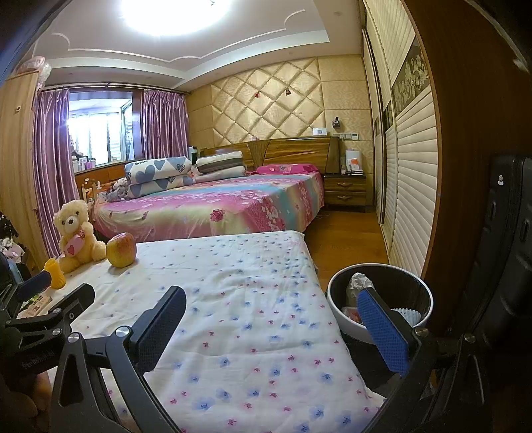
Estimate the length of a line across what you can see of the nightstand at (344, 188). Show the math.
Real size ≈ 35.5 cm
Opposite edges: (344, 205), (345, 174)
Apparent size = √((345 − 344)² + (205 − 174)²) = 31 px
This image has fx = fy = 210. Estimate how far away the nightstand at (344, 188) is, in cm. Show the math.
Distance = focal length × real size / apparent size = 210 × 35.5 / 31 = 240.5 cm
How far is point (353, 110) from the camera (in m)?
2.135
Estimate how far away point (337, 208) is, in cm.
234.2
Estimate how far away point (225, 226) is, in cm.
79.8
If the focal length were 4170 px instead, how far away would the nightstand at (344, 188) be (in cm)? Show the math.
Distance = focal length × real size / apparent size = 4170 × 35.5 / 31 = 4775.3 cm
